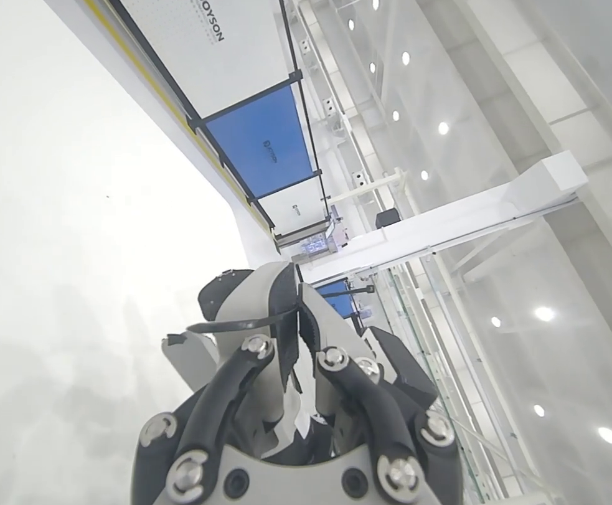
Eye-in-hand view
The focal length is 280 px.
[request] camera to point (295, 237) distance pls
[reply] 355.5 cm
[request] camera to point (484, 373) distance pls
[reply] 431.0 cm
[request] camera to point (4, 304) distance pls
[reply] 15.9 cm
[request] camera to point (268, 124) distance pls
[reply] 209.2 cm
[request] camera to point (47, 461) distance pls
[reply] 14.9 cm
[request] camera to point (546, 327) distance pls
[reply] 335.0 cm
